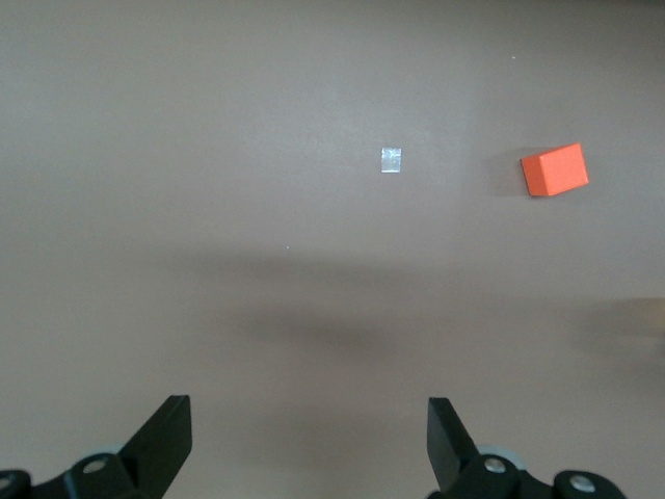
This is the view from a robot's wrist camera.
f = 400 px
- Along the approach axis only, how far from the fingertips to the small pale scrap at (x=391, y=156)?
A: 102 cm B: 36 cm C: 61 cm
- B
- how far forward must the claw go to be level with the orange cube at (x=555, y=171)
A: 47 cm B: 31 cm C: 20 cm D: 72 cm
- B
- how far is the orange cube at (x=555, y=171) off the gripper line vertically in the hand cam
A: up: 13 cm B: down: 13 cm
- A
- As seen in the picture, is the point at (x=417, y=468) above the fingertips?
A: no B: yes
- A
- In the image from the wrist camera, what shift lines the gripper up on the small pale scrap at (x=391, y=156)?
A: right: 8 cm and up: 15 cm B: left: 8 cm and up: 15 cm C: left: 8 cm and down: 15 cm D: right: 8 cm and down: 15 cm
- A
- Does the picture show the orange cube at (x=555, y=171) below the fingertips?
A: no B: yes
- A
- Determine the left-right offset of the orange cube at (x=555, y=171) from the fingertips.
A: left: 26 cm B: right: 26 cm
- B
